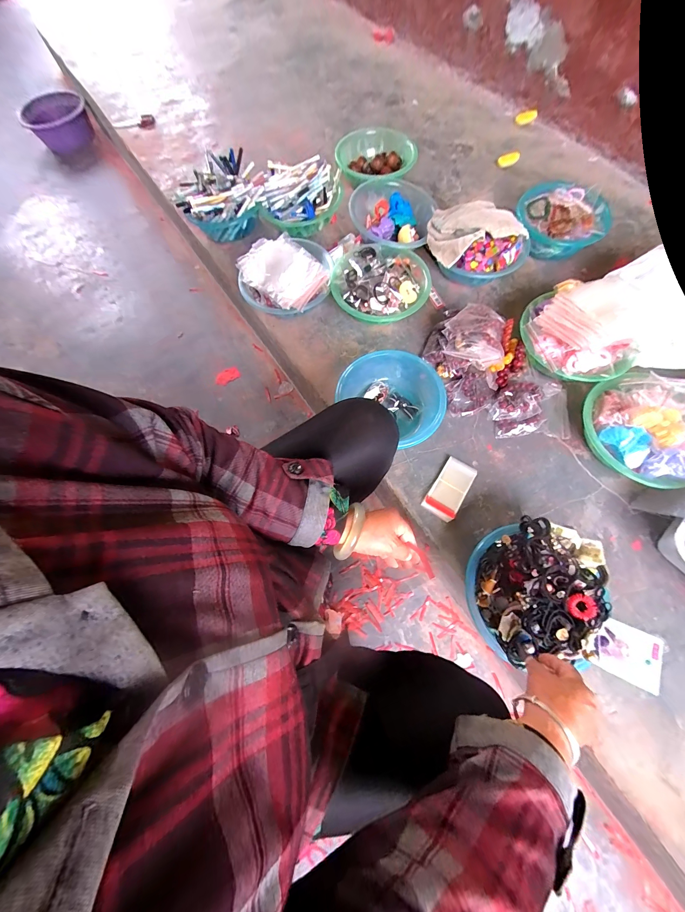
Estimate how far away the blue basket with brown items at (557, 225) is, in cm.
80.8
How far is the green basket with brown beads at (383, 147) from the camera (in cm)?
90.9
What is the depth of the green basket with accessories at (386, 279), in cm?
75.5
